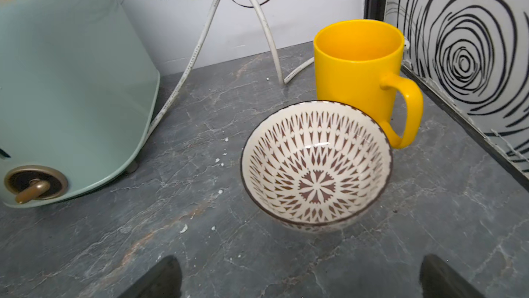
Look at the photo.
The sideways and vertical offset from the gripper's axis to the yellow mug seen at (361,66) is 4.7 centimeters right and 3.9 centimeters up.
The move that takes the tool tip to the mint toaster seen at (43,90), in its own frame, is 20.0 centimeters left, 2.7 centimeters up and 11.6 centimeters forward.
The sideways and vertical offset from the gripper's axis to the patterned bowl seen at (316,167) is 1.2 centimeters right and 4.9 centimeters down.
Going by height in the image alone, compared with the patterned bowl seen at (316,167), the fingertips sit lower.
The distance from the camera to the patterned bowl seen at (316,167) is 23.3 centimeters.
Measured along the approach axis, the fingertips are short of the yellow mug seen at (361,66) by 13.5 centimeters.
